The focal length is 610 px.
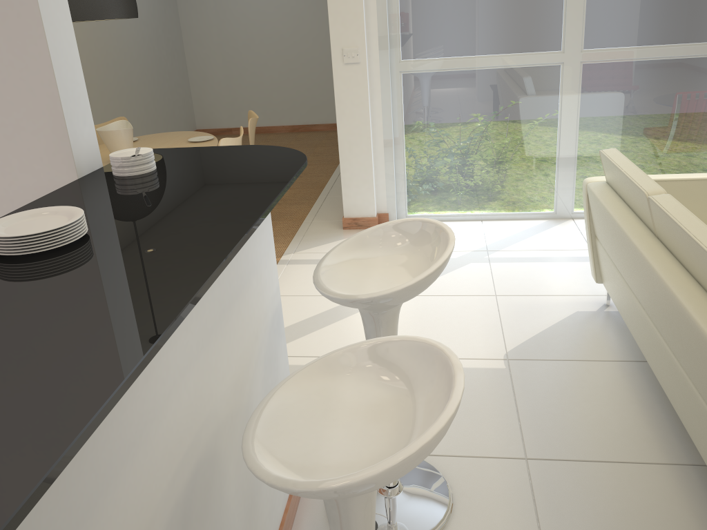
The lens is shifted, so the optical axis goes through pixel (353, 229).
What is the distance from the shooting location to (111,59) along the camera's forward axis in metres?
6.86

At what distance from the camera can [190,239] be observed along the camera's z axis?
138 centimetres

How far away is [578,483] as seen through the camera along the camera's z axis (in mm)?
2217

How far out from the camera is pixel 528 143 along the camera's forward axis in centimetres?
464

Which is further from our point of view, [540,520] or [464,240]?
[464,240]

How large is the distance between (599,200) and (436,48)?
2057mm

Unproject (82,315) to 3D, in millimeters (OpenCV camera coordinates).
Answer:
(-465, 149, 1050)

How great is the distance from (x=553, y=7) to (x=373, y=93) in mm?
1400

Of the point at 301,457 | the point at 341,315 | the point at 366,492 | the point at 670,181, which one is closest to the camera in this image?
the point at 366,492

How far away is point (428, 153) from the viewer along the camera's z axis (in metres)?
4.78

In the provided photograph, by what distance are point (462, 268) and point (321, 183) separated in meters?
2.57

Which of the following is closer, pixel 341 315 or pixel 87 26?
pixel 341 315

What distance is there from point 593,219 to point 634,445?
121 centimetres

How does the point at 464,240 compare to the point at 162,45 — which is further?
the point at 162,45

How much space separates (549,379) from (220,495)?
71.5 inches

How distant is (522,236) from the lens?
14.8 feet

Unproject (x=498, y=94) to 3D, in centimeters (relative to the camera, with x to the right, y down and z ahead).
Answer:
(108, -100, 455)

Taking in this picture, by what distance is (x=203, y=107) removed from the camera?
907cm

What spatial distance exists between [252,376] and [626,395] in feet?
5.83

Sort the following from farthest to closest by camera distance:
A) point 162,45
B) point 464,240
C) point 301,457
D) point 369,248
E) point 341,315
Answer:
1. point 162,45
2. point 464,240
3. point 341,315
4. point 369,248
5. point 301,457

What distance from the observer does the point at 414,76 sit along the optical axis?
4.58m

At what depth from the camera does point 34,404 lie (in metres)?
0.81

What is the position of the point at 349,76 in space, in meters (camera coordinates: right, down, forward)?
(-0.03, -1.12, 4.50)
